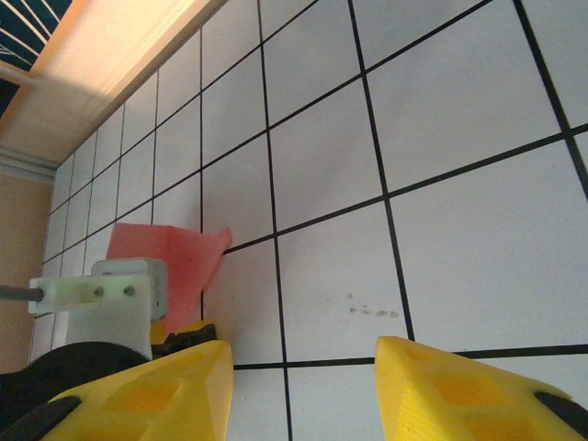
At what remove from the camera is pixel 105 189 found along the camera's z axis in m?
0.554

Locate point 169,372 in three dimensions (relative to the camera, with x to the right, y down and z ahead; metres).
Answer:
(-0.025, 0.030, 0.073)

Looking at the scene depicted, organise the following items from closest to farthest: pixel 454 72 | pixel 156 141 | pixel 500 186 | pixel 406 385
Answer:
pixel 406 385 < pixel 500 186 < pixel 454 72 < pixel 156 141

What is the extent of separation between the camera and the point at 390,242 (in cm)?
23.0

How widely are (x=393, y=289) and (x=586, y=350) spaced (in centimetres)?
9.4

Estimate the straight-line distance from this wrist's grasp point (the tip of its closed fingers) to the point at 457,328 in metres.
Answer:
0.135

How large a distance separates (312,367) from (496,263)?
5.35 inches

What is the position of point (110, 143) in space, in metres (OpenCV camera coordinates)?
(-0.293, -0.129, 0.576)

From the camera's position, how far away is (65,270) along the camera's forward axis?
60.2cm

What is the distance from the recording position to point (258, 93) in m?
0.349

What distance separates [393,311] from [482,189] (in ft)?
0.285

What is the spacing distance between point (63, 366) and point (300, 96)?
25.5 centimetres

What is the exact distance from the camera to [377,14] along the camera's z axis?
0.272 m

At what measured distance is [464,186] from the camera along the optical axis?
0.206 m

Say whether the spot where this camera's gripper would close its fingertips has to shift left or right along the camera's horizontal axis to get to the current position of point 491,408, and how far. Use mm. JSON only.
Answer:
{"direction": "right", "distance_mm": 30}

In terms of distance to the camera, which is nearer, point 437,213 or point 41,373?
point 41,373

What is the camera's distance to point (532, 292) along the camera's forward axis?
17.5 cm

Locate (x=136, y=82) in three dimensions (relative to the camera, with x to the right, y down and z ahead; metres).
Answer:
(-0.246, -0.222, 0.564)

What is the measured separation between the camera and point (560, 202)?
175 mm

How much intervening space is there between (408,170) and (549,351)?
0.122m

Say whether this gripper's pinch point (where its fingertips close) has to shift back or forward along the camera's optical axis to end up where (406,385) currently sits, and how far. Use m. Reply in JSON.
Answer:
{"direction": "back", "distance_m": 0.026}

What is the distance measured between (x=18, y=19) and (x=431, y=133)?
54.8cm

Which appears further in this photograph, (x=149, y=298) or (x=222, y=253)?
(x=222, y=253)

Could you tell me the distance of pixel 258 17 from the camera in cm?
37.4

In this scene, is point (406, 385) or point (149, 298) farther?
point (149, 298)

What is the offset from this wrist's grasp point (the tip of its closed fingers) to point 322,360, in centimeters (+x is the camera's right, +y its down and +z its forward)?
(1.7, 5.8, 15.3)

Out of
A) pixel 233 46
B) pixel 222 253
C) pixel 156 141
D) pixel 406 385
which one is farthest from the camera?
pixel 156 141
